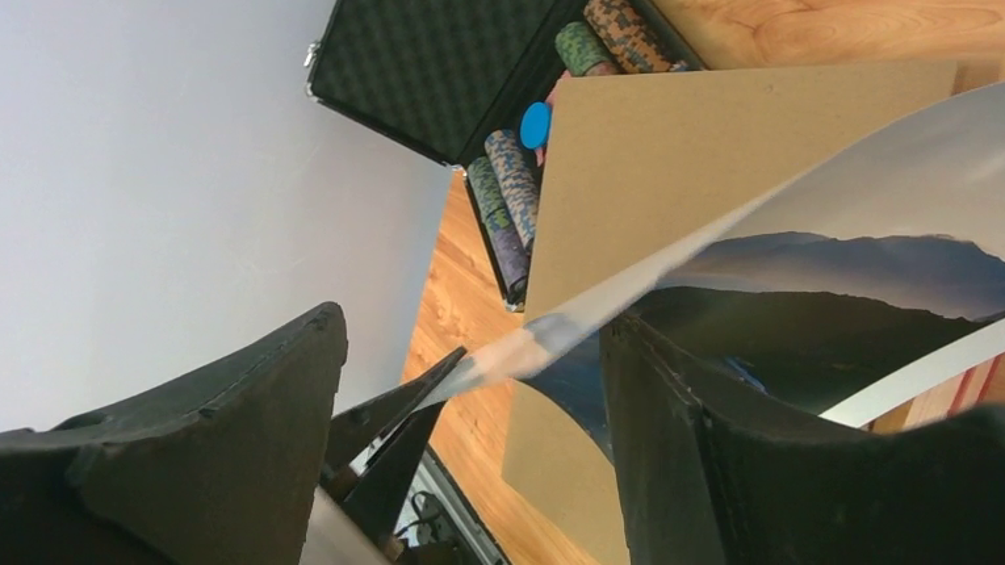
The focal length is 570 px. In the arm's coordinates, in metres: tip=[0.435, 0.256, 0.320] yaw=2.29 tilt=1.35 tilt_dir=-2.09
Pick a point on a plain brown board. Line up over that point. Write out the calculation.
Plain brown board: at (673, 145)
Going straight down, the gripper lands at: (898, 361)
Gap right in the image ≈ -0.116 m
Gap up in the image ≈ 0.171 m
Image right, in the arm's axes = (cos(yaw), sin(yaw)) = (cos(2.29), sin(2.29)) = (-0.659, 0.752)
Image up, in the arm's axes = (-sin(yaw), cos(yaw)) = (-0.752, -0.659)
Move = gap right × image right + gap up × image up = -0.116 × (-0.659, 0.752) + 0.171 × (-0.752, -0.659) = (-0.052, -0.200) m
Goal = tip + move = (0.435, 0.256) + (-0.052, -0.200) = (0.383, 0.056) m
Distance to move = √((-0.052)² + (-0.200)²) = 0.207 m
Lined up before the move (within 0.02 m)? 0.207 ≥ 0.02, so no
